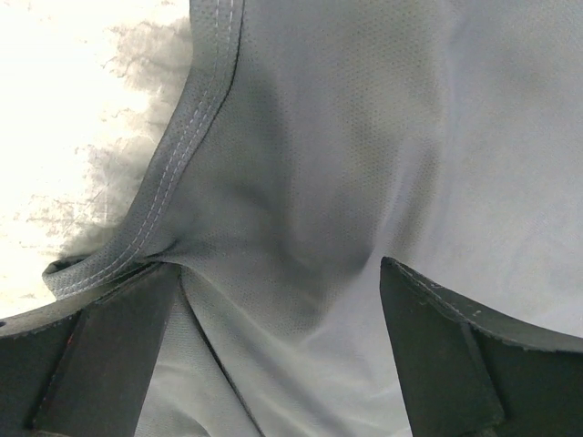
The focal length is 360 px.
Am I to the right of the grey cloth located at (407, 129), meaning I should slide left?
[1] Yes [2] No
[2] No

